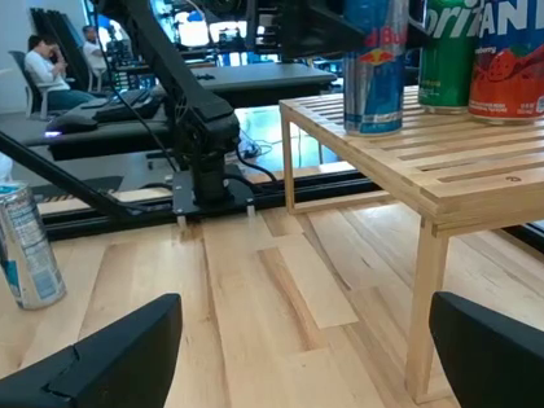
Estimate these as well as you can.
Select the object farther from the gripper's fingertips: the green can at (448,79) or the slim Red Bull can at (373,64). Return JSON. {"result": "green can"}
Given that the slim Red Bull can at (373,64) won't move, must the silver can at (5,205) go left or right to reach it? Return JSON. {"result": "right"}
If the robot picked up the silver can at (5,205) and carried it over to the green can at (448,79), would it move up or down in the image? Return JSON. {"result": "up"}
